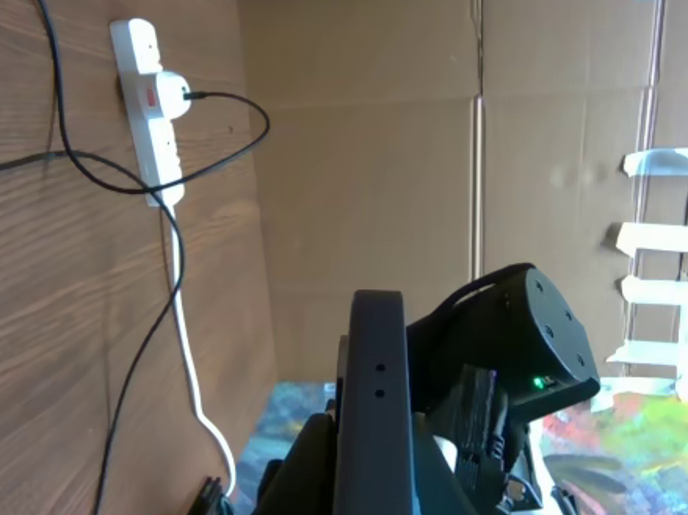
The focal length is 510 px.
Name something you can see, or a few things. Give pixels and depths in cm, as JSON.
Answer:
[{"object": "phone", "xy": [373, 417], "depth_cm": 7.9}, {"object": "socket", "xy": [146, 111], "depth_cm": 56.0}]

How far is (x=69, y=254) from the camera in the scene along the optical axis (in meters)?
0.469

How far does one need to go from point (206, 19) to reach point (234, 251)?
1.219 ft

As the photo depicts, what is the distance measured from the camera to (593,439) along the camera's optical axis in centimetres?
107.5

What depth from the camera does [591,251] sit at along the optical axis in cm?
96.2

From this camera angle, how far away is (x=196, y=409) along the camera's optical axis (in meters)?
0.712

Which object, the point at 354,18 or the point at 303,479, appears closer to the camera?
the point at 303,479

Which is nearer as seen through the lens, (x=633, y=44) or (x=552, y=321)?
(x=552, y=321)

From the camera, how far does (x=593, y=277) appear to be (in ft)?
3.204

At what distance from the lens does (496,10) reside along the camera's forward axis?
2.857ft

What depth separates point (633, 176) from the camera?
2.994 ft

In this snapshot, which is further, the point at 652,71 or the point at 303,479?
the point at 652,71

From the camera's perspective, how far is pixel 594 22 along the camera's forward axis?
2.803 feet

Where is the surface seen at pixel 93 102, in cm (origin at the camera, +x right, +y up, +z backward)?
(-25.1, 15.6, -51.3)

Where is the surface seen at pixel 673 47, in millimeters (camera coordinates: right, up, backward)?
(557, 355, -847)

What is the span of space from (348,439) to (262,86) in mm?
963

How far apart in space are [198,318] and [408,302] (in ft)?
1.506

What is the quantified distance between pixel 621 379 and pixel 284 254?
73.7 centimetres
